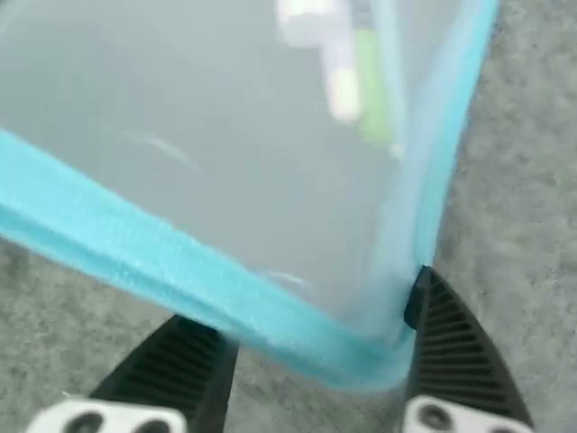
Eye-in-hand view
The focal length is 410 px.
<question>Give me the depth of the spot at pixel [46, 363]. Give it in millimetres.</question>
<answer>About 152 mm from the camera.</answer>
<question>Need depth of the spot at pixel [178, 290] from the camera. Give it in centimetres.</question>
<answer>It's 9.3 cm away.</answer>
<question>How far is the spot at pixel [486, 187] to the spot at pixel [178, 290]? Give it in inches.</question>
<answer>That's roughly 6.5 in.</answer>
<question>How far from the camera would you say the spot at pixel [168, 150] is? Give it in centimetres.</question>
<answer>Roughly 14.5 cm from the viewpoint.</answer>
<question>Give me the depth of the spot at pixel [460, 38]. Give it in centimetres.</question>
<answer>It's roughly 18.5 cm from the lens.</answer>
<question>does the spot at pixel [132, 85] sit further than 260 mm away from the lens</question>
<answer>No</answer>
